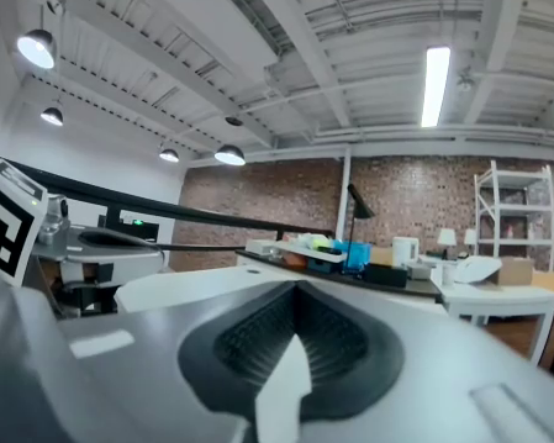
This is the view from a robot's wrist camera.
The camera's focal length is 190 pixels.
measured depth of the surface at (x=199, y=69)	2.15 m.
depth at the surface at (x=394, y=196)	2.61 m.
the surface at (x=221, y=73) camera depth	2.21 m.
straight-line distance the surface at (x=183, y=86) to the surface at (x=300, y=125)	2.09 m.
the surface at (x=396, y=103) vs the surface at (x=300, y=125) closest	The surface at (x=396, y=103).
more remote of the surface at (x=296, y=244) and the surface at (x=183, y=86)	The surface at (x=183, y=86).
